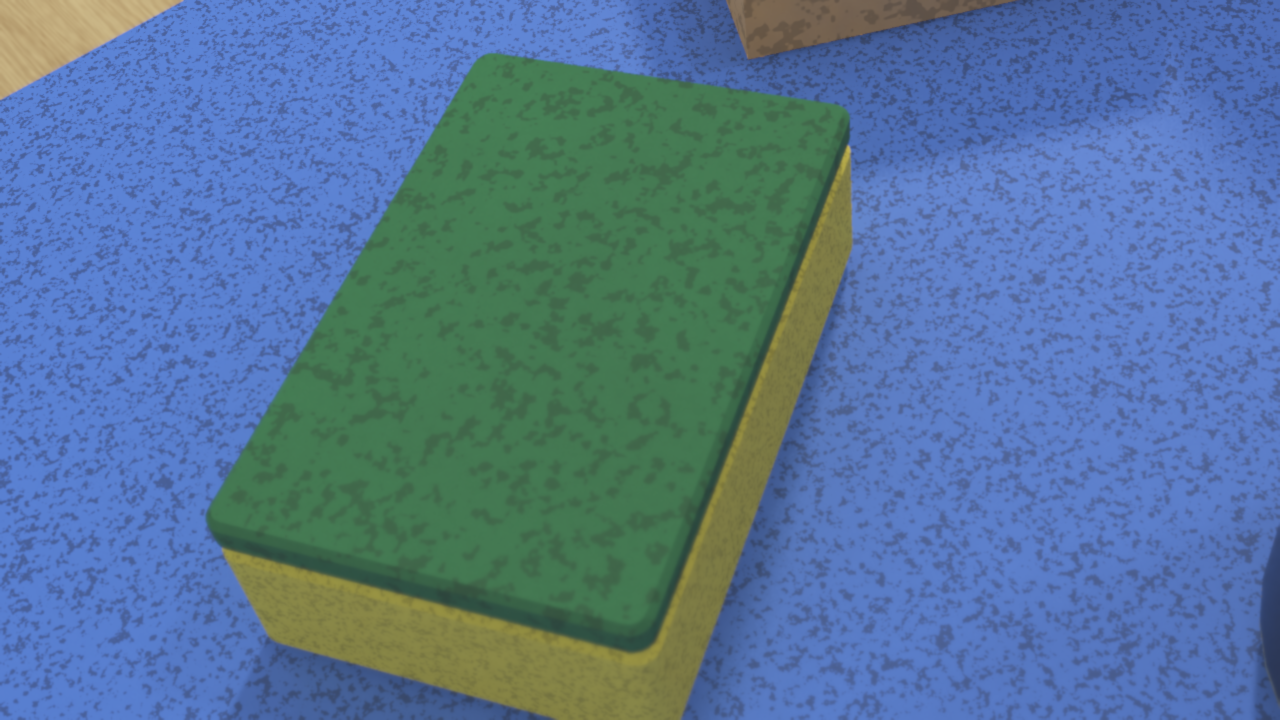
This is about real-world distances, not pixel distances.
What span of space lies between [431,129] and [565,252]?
0.076 meters

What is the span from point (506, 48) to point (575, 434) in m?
0.121

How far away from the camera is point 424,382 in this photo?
0.225 meters

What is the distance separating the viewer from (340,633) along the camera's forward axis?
226 mm

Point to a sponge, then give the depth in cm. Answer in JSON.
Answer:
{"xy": [550, 391], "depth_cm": 22.2}

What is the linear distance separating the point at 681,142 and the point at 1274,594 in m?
0.103

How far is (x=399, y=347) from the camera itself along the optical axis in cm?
22.9

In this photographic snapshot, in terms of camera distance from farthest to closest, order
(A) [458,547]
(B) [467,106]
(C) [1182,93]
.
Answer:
(C) [1182,93], (B) [467,106], (A) [458,547]

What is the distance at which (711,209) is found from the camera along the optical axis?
0.239 m

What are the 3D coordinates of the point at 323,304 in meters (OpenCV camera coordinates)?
(-0.052, -0.009, 0.279)

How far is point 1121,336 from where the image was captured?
0.256 metres

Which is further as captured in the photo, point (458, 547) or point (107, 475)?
point (107, 475)

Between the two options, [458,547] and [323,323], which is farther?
[323,323]

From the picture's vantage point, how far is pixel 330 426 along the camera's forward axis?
0.728 ft

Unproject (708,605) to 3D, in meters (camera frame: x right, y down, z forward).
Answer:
(0.009, 0.033, 0.224)

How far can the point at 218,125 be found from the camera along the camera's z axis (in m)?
0.310

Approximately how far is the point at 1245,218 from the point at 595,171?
10.5 centimetres

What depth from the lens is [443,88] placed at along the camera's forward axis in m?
0.310
